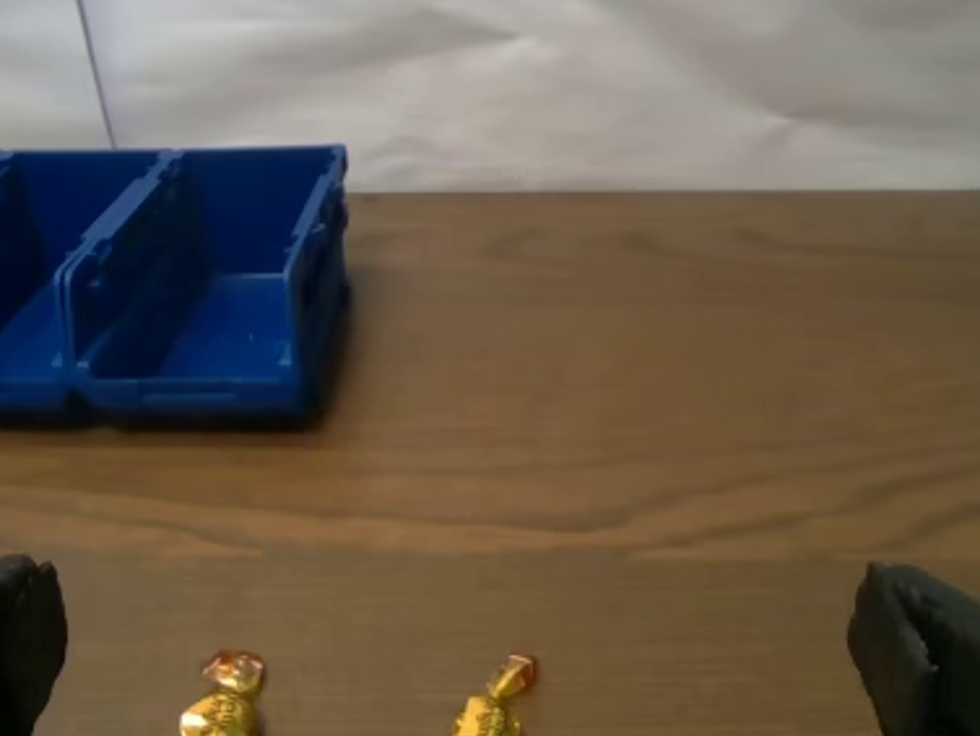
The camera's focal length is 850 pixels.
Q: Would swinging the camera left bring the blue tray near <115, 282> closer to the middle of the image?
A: yes
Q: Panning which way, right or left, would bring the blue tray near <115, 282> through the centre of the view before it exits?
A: left
